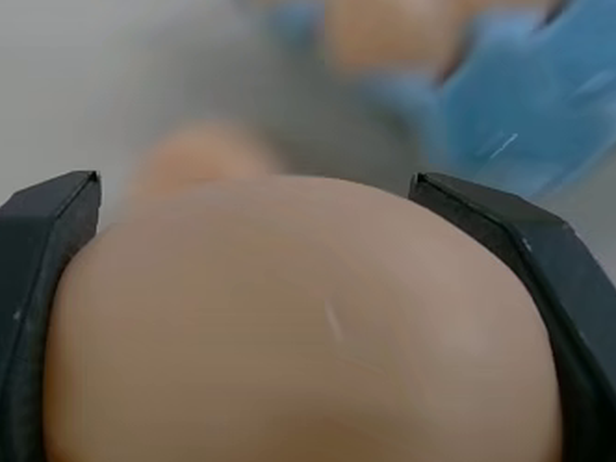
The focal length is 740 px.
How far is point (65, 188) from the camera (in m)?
0.087
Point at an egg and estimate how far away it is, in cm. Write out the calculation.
Location: (303, 397)
Edges: (45, 385), (557, 385)
Apparent size = 557 - 45 = 512 px
Physical size ~ 4.5 cm
Depth = focal length * physical size / apparent size = 740 * 4.5 / 512 = 6.5 cm
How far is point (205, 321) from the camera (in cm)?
6.4
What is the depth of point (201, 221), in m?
0.073
